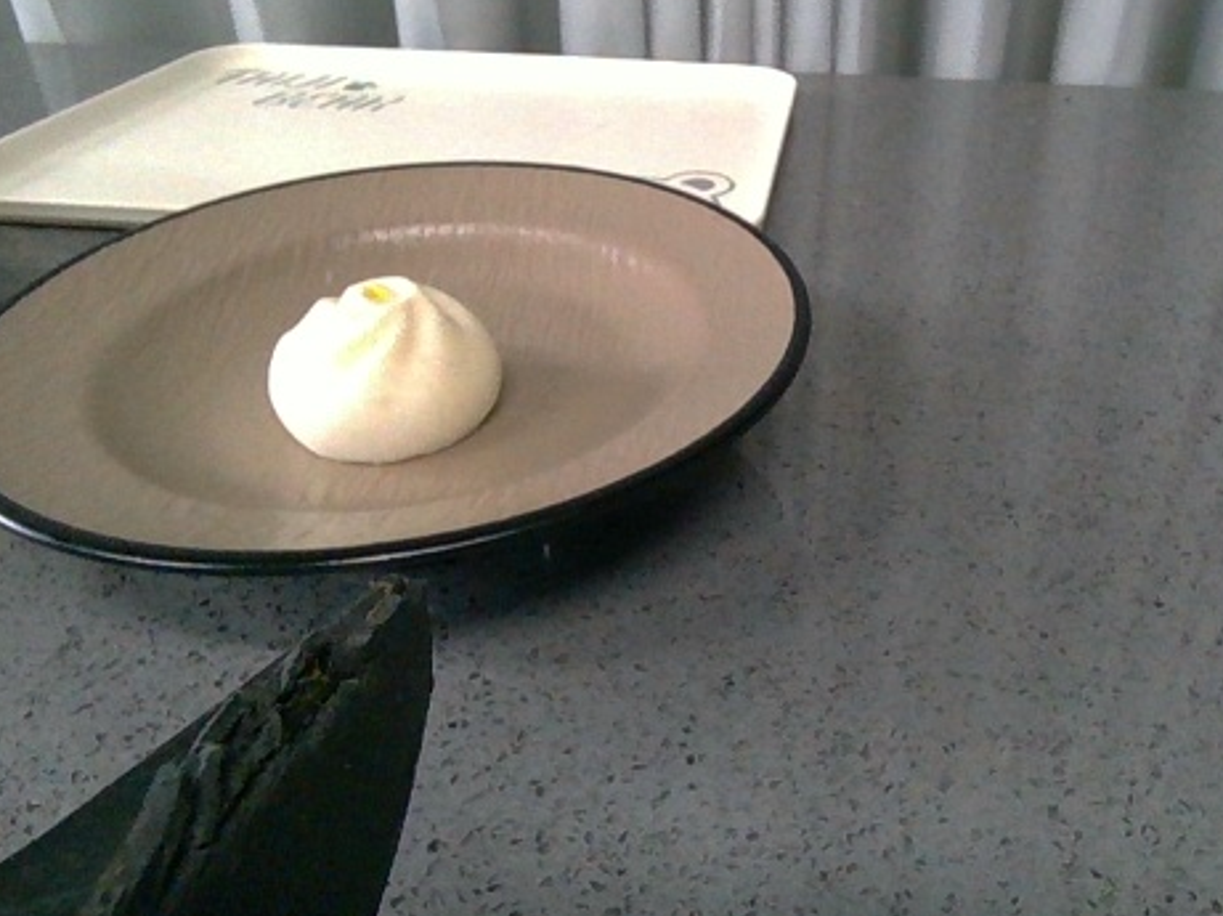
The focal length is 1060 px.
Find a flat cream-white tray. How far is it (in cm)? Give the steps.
Location: (436, 120)
Opposite edges: (6, 136), (786, 132)
Apparent size = sqrt((786 - 6)**2 + (136 - 132)**2) = 780 px
Real size ~ 39.7 cm
Distance from the camera = focal length * real size / apparent size = 1060 * 39.7 / 780 = 54.0 cm
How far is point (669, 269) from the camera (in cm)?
34.0
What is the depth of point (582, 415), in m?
0.29
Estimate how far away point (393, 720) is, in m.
0.09
